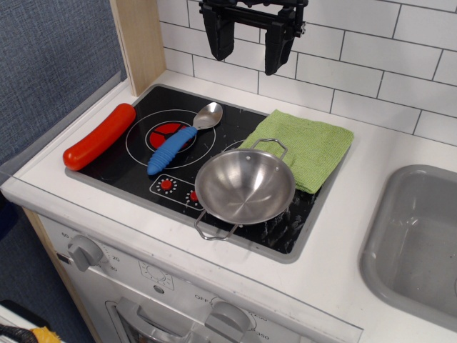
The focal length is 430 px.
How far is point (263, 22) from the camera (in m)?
0.37
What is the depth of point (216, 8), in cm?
38.1
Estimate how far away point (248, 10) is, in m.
0.38
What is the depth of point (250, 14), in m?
0.37
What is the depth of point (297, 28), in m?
0.35
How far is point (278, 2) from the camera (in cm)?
34.3
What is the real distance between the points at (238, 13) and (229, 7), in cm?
1.4
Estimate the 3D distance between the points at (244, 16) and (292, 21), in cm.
4.3
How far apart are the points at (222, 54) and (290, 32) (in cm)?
7.7
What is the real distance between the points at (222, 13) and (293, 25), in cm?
6.9
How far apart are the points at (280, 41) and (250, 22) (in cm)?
3.6
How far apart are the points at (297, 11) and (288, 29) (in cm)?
1.7
